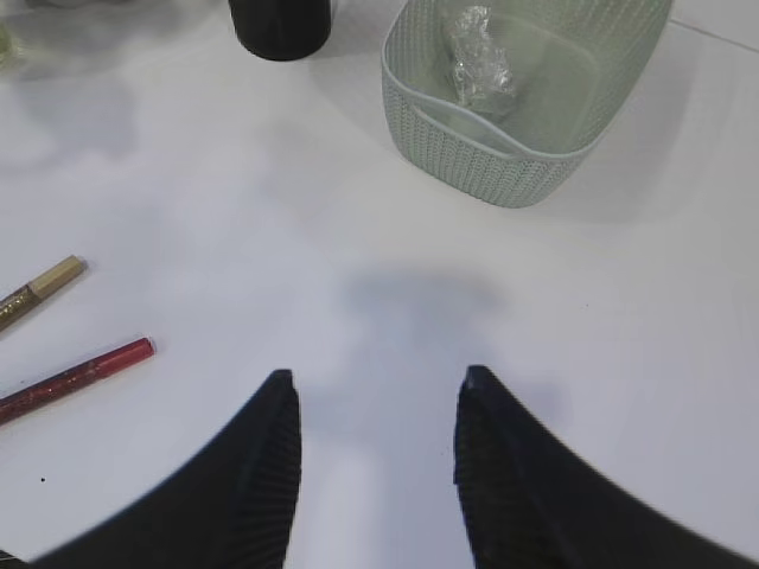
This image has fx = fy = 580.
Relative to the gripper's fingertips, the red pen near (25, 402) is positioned 205 mm to the left, 146 mm down and 189 mm forward.
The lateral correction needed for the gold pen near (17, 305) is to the left.
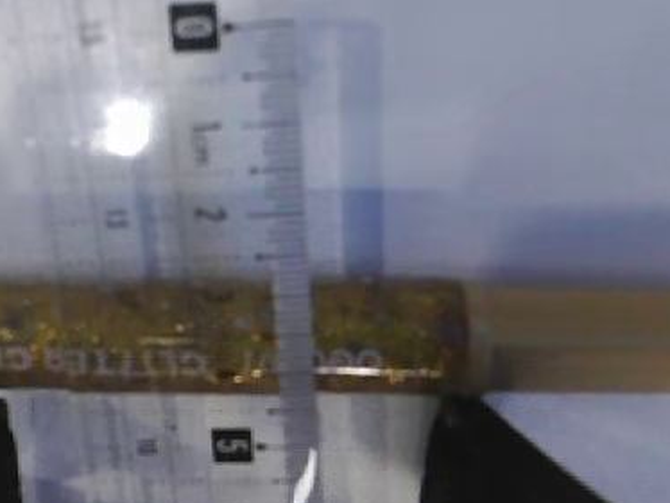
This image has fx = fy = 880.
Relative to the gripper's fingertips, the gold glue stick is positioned 21 mm to the right, 20 mm up and 12 mm back.
